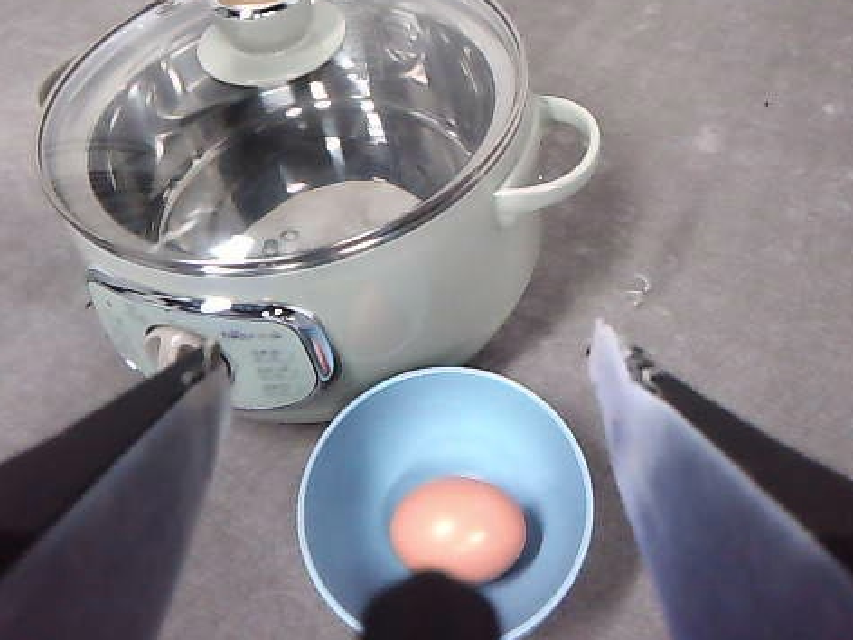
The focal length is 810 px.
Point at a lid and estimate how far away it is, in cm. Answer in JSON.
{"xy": [288, 112], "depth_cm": 50.2}
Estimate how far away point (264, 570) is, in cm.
37.4
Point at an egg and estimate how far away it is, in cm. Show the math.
Position in the image: (458, 525)
Opposite edges: (393, 513), (524, 543)
Size in the image = √((524 − 393)² + (543 − 513)²) = 134 px
Physical size ≈ 5.8 cm
Distance = focal length × physical size ÷ size in the image = 810 × 5.8 ÷ 134 = 35.1 cm
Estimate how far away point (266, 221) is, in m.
0.503
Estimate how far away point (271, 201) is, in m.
0.508
